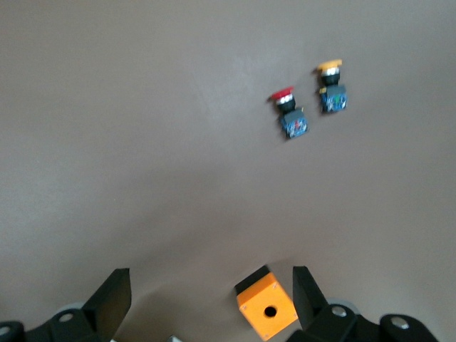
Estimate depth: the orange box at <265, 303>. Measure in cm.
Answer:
approximately 43.9 centimetres
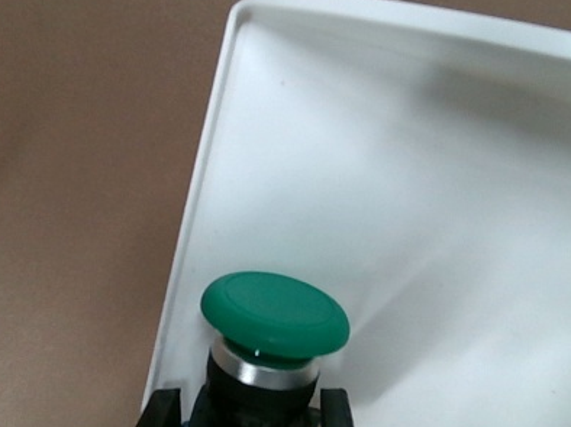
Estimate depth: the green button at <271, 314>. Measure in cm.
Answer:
approximately 14.2 centimetres
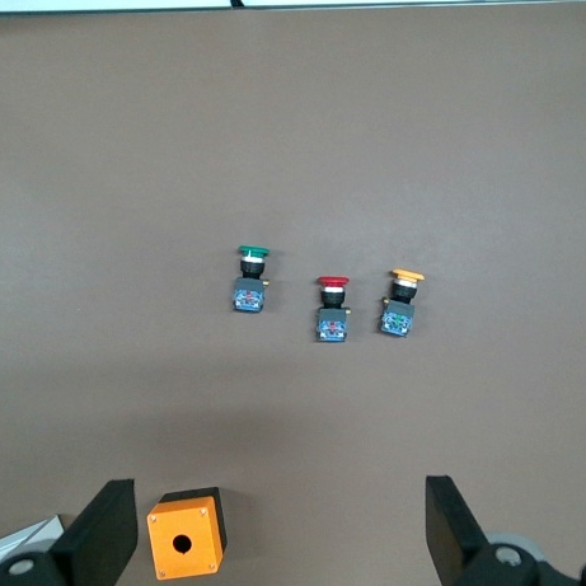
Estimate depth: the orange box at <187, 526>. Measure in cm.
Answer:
approximately 56.4 centimetres
